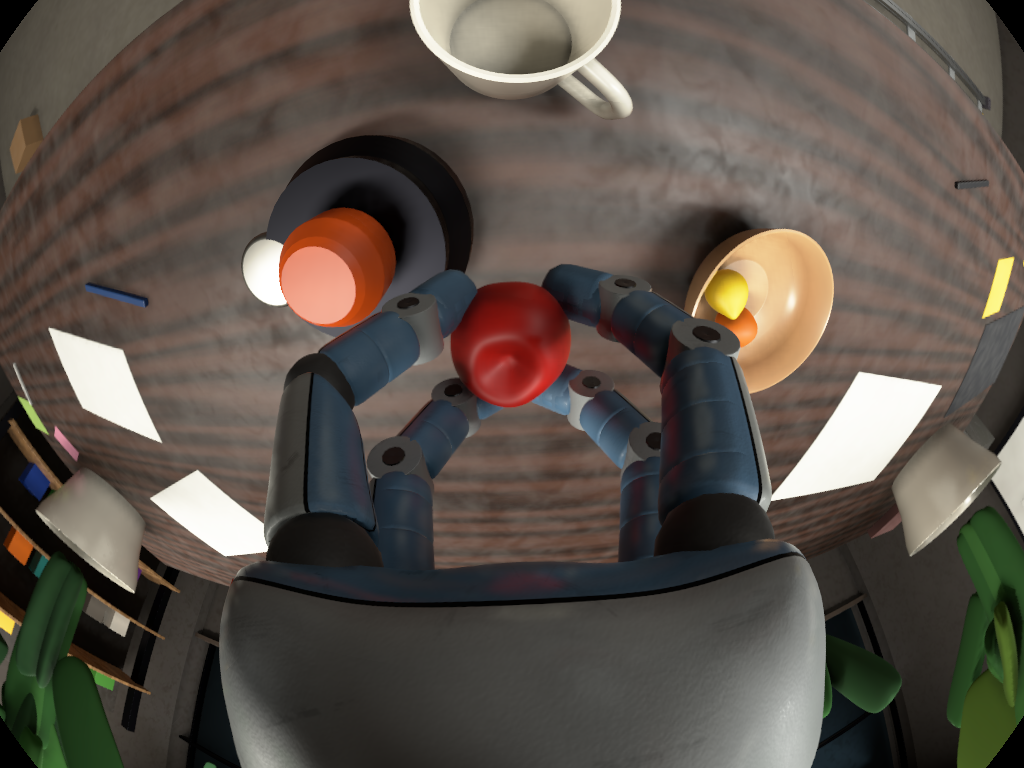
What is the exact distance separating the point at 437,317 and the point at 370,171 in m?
0.14

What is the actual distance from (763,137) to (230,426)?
63.0 cm

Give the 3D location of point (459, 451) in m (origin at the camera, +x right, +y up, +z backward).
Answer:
(-0.057, -0.074, -0.394)

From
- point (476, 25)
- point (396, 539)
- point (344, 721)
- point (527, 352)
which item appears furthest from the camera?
point (476, 25)

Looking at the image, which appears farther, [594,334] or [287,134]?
[594,334]

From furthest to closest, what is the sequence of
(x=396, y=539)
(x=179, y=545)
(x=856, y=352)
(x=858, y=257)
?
(x=179, y=545) → (x=856, y=352) → (x=858, y=257) → (x=396, y=539)

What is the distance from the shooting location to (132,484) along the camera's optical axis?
0.49 metres

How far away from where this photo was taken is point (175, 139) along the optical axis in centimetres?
16.6

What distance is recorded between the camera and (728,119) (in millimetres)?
190

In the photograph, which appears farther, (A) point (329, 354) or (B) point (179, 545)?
(B) point (179, 545)

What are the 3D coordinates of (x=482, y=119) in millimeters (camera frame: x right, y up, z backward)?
(-20, 176, -200)

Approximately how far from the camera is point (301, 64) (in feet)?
0.52

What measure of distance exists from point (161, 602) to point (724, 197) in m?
2.97

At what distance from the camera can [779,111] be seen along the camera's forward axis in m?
0.18

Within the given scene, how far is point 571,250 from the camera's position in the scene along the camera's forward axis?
262mm

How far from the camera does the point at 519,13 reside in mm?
148

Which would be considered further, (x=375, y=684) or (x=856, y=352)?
(x=856, y=352)

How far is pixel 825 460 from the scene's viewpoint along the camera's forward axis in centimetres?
45.3

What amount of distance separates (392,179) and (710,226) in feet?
0.77

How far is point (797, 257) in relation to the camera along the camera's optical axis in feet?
0.76

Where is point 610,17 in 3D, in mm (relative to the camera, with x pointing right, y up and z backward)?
(42, 156, -97)

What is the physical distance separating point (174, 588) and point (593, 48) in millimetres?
2827

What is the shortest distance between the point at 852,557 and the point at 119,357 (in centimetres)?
440.5
